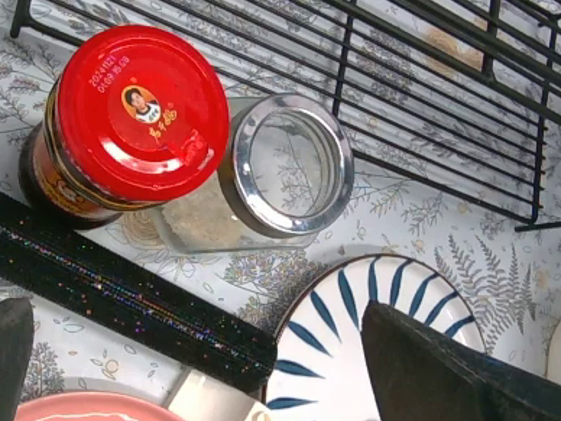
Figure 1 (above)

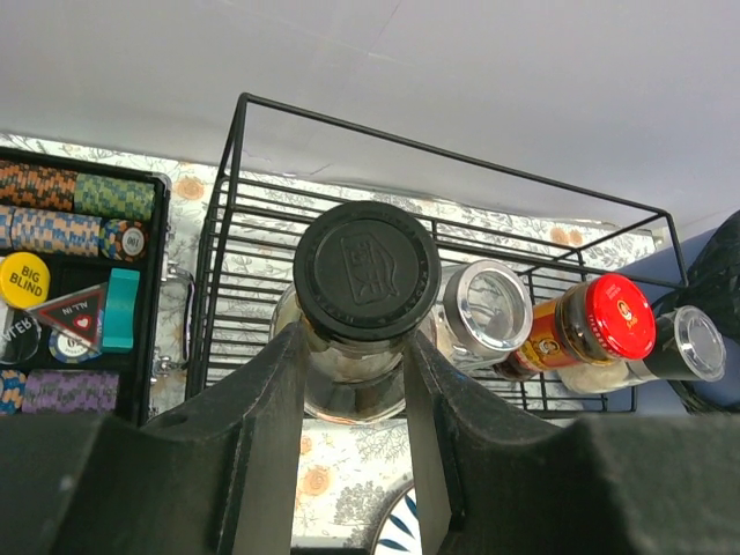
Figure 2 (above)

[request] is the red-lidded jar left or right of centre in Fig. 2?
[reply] right
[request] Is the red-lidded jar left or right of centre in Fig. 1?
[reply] left
